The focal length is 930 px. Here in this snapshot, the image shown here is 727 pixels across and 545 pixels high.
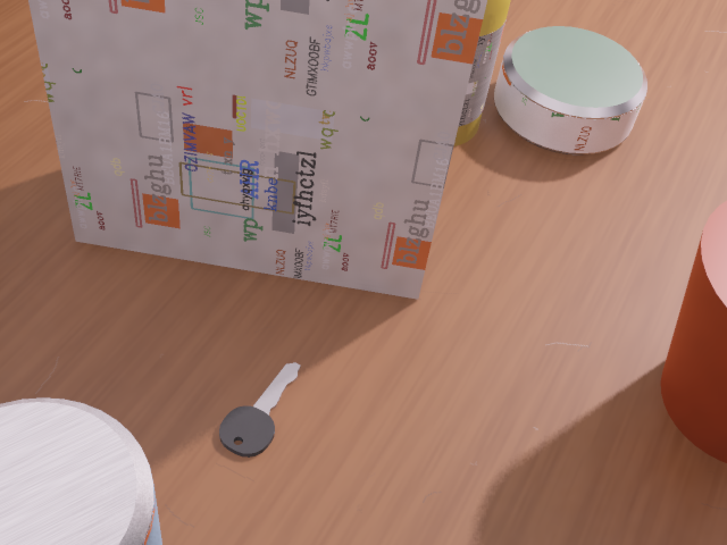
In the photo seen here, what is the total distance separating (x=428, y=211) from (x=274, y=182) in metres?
0.069

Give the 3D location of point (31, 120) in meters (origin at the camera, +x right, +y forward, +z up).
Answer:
(-0.183, 0.510, 0.084)

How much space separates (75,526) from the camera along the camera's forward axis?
0.234m

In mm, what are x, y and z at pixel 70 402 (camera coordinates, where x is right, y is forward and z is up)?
(-82, 260, -37)

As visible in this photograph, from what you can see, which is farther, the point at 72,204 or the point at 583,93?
the point at 583,93

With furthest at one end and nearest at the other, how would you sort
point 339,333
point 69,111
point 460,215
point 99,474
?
point 460,215 → point 339,333 → point 69,111 → point 99,474

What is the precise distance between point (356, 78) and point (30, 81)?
257 mm

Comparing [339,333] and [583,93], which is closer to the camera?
[339,333]

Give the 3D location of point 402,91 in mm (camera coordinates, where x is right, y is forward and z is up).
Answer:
(15, 361, 71)

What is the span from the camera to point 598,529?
38.2 centimetres

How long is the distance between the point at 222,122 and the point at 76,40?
65mm

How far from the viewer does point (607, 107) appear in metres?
0.513

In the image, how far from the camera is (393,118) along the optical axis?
37.2cm

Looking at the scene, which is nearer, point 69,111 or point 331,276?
point 69,111

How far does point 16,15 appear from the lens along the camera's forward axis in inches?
22.47

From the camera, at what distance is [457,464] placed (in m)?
0.395

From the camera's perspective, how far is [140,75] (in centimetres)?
37.3

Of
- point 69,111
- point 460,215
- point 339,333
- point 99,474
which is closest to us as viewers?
point 99,474

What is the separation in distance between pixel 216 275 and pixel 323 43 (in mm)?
145

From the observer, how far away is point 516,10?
63.1 centimetres

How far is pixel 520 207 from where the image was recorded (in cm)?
50.4

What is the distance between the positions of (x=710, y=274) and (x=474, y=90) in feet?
0.627

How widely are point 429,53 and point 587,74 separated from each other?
21.4 centimetres
